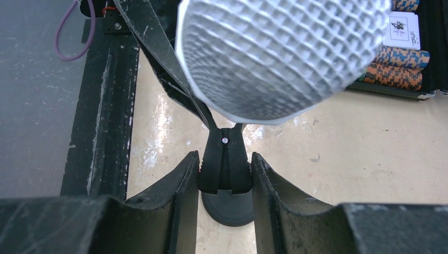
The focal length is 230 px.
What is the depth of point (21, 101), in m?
0.454
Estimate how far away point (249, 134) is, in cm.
42.4
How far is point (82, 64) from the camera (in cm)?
47.8
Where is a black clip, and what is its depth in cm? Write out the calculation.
Location: (224, 172)
Opposite edges: (218, 128), (225, 189)
Span in pixels = sqrt((225 - 218)^2 + (189 - 128)^2) = 61 px
Actual span: about 3.6 cm
Depth = focal length * actual span / span in pixels = 230 * 3.6 / 61 = 13.6 cm
